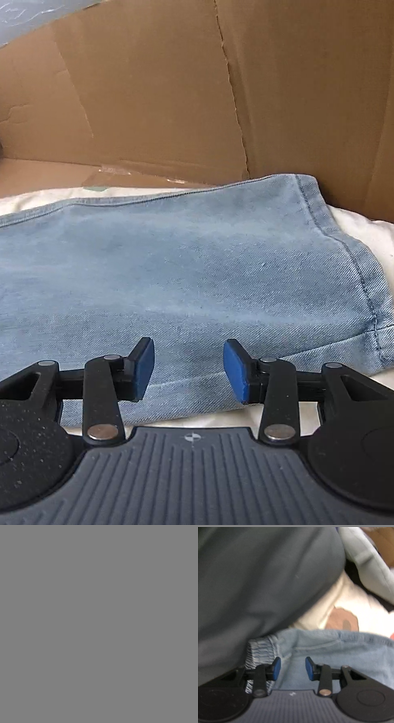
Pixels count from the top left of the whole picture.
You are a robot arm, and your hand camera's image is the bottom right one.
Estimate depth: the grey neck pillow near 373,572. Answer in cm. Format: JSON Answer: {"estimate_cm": 18.0}
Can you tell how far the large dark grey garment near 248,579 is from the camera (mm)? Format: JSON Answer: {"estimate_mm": 110}
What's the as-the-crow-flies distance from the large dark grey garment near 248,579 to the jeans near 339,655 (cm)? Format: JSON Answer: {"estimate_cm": 20.1}
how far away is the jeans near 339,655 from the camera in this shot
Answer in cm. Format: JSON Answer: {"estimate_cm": 20.5}
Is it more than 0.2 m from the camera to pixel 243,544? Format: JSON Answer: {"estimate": false}
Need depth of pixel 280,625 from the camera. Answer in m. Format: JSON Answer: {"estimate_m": 0.190}
